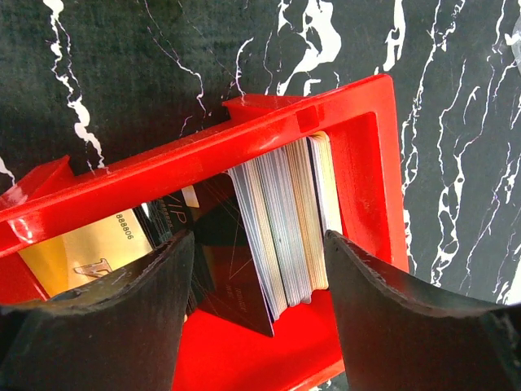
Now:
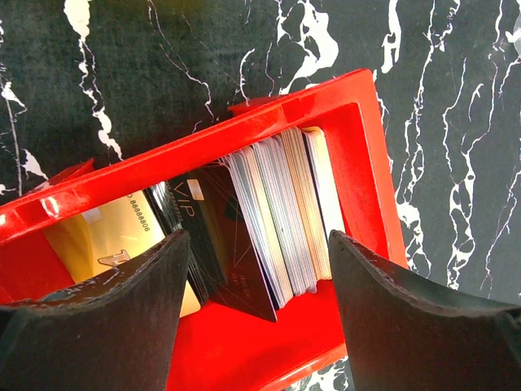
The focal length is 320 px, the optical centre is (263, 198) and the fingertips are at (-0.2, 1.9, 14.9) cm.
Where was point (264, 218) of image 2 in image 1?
[262, 228]
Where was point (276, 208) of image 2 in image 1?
[275, 218]
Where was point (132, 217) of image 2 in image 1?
[113, 224]
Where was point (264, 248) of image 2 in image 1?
[261, 259]
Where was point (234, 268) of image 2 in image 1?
[230, 279]
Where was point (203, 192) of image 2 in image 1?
[198, 199]
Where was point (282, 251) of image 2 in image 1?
[278, 261]
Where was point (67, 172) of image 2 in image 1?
[39, 173]
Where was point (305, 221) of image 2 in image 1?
[304, 231]
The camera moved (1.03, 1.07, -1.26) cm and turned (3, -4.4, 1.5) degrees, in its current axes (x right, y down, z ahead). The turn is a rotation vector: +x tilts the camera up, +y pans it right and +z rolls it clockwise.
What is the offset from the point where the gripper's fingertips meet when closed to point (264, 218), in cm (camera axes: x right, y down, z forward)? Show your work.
In image 1: (262, 228)
Lens distortion: small
With the camera's turn undone = (262, 228) rotated by (-3, 4.4, -1.5) degrees = (288, 245)
Parallax in y = 245 − 218 = 27 px
Pixels from centre = 245 − 198 = 47 px
Depth = (focal length × move down − pixels from centre × move ahead) / parallax = (320 × 1.07 − 47 × (-1.26)) / 27 = (342.4 − (-59.22)) / 27 = 401.62 / 27 = 14.9 cm
Right of the camera = (x − centre x) × depth / focal length = (264 − 263) × 14.9 / 320 = 0.0 cm
Down from the camera = (y − centre y) × depth / focal length = (218 − 198) × 14.9 / 320 = 0.9 cm
From the fingertips = (right, down, depth) − fingertips = (0.0, 0.9, 14.9) − (-0.2, 1.9, 14.9) = (0.2, -1.0, 0.0) cm
Between the fingers? maybe
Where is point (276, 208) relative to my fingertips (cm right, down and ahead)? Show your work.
In image 1: (275, 218)
Lens distortion: small
With the camera's turn undone = (275, 218) rotated by (-3, 4.4, -1.5) degrees = (301, 234)
Parallax in y = 234 − 208 = 26 px
Pixels from centre = 234 − 198 = 36 px
Depth = (focal length × move down − pixels from centre × move ahead) / parallax = (320 × 1.07 − 36 × (-1.26)) / 26 = (342.4 − (-45.36)) / 26 = 387.76 / 26 = 14.9 cm
Right of the camera = (x − centre x) × depth / focal length = (276 − 263) × 14.9 / 320 = 0.6 cm
Down from the camera = (y − centre y) × depth / focal length = (208 − 198) × 14.9 / 320 = 0.5 cm
From the fingertips = (right, down, depth) − fingertips = (0.6, 0.5, 14.9) − (-0.2, 1.9, 14.9) = (0.8, -1.4, 0.0) cm
Between the fingers? maybe
